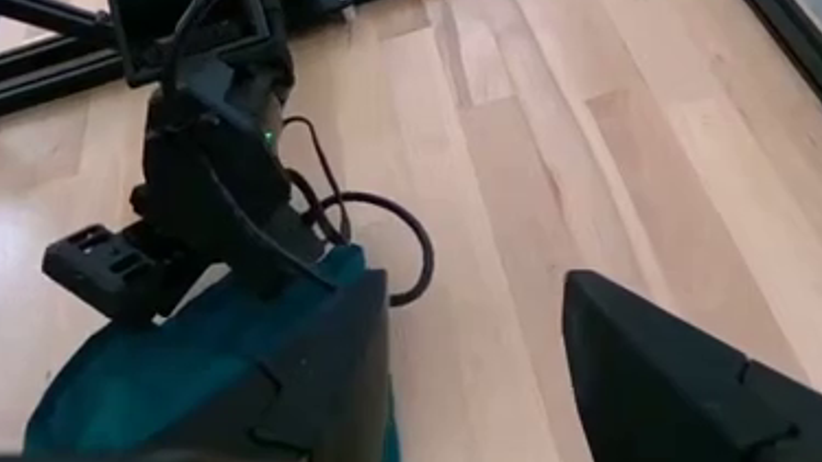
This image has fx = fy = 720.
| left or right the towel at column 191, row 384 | left |
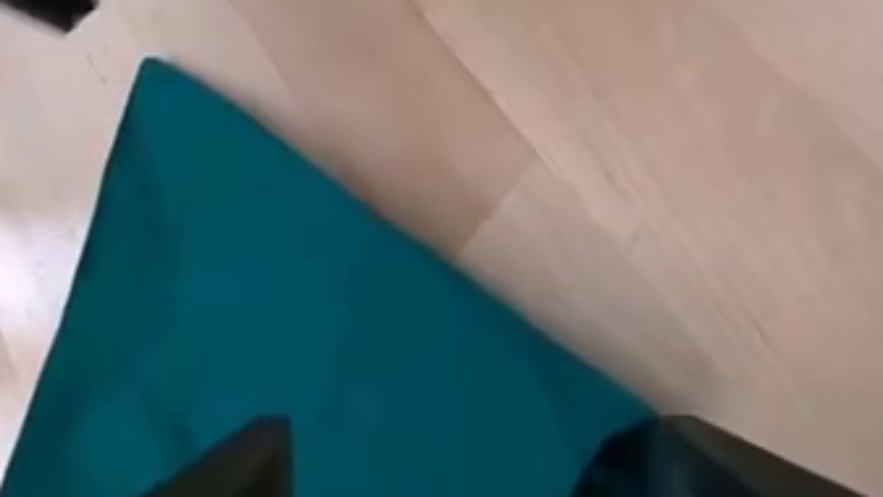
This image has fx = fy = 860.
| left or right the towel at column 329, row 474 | left |
